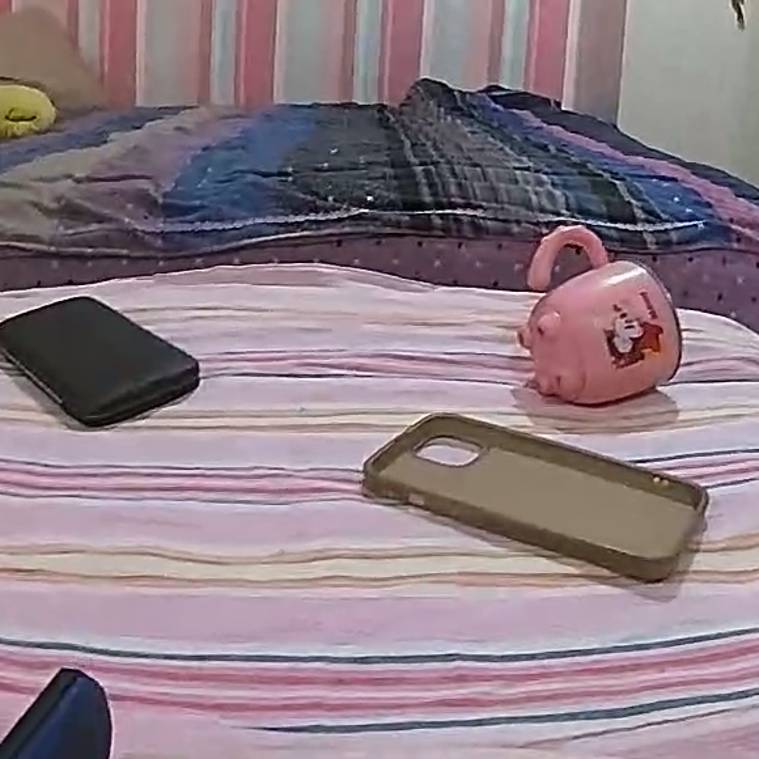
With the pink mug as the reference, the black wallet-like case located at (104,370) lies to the left in the picture.
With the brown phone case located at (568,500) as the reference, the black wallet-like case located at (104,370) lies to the left in the picture.
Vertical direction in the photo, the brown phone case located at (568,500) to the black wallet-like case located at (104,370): up.
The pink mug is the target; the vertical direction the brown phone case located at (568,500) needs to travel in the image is up.
